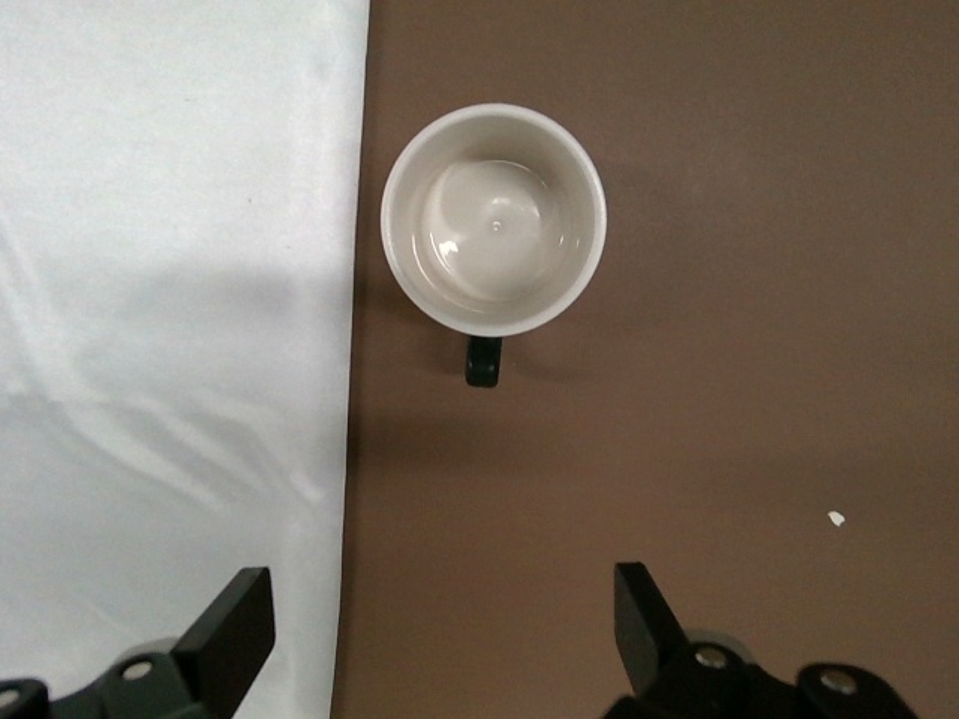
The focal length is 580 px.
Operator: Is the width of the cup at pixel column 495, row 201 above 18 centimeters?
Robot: nope
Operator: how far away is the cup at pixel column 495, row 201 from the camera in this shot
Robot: roughly 32.1 centimeters
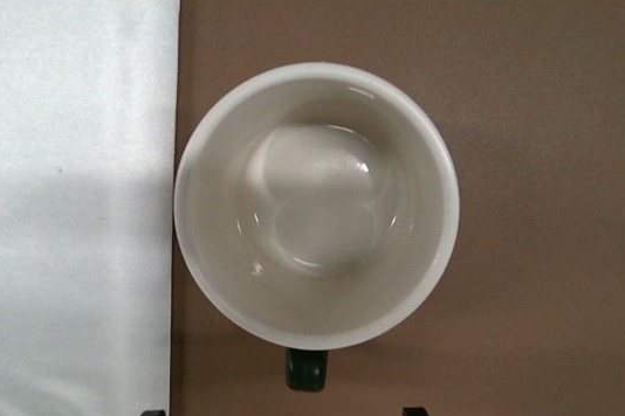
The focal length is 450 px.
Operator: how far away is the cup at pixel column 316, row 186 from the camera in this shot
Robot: roughly 23.1 centimeters
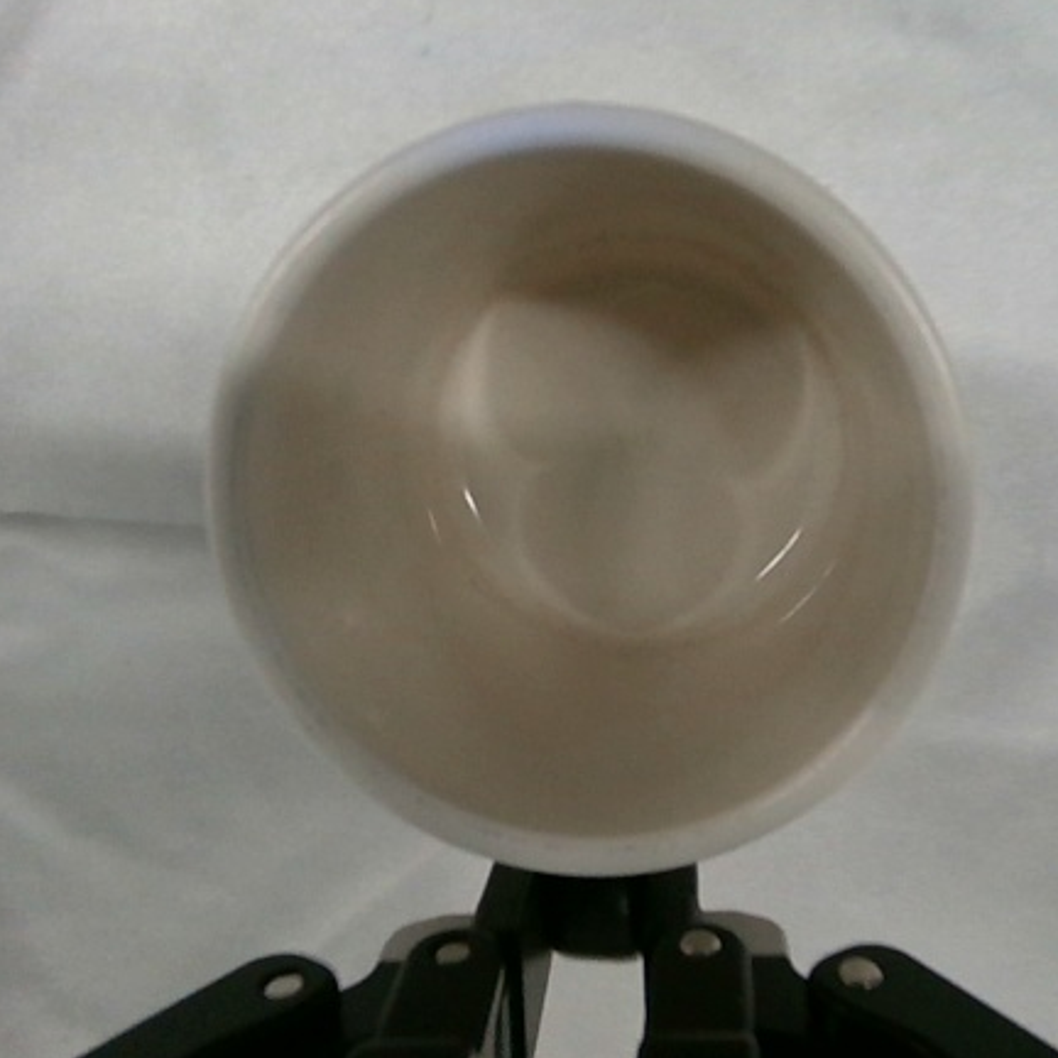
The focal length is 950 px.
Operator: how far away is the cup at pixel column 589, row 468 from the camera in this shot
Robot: roughly 19.2 centimeters
